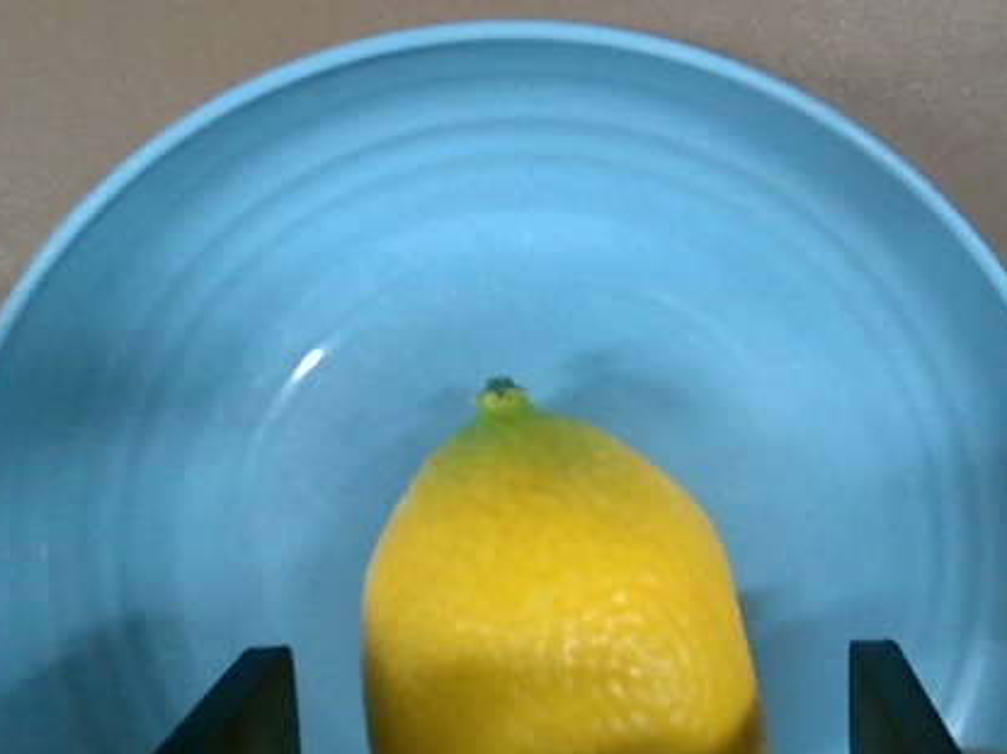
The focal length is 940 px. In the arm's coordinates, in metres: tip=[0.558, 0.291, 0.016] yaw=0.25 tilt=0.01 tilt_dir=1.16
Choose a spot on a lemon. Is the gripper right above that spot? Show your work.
Lemon: at (569, 728)
Where the gripper would land: (575, 655)
Offset right in the picture: about 0.001 m
Offset up in the picture: about 0.013 m, ignoring height (the point only appears below the landing spot because of the viewpoint)
Picture right, in the arm's axes = (cos(yaw), sin(yaw)) = (cos(0.25), sin(0.25)) = (0.969, 0.247)
Picture up, in the arm's axes = (-sin(yaw), cos(yaw)) = (-0.247, 0.969)
Move = offset right * picture right + offset up * picture up = 0.001 * (0.969, 0.247) + 0.013 * (-0.247, 0.969) = (-0.002, 0.013) m
Target = tip + move = (0.558, 0.291) + (-0.002, 0.013) = (0.556, 0.304) m
Distance to move = sqrt((-0.002)^2 + 0.013^2) = 0.013 m
Lined up (within 0.02 m)? 0.013 < 0.02, so yes
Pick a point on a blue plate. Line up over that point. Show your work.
Blue plate: at (612, 219)
Where the gripper would land: (575, 655)
Offset right in the picture: about 0.007 m
Offset up in the picture: about 0.076 m
Picture right, in the arm's axes = (cos(yaw), sin(yaw)) = (cos(0.25), sin(0.25)) = (0.969, 0.247)
Picture up, in the arm's axes = (-sin(yaw), cos(yaw)) = (-0.247, 0.969)
Move = offset right * picture right + offset up * picture up = 0.007 * (0.969, 0.247) + 0.076 * (-0.247, 0.969) = (-0.012, 0.075) m
Target = tip + move = (0.558, 0.291) + (-0.012, 0.075) = (0.546, 0.366) m
Distance to move = sqrt((-0.012)^2 + 0.075^2) = 0.076 m
Lined up to begin with (within 0.02 m)? 0.076 >= 0.02, so no
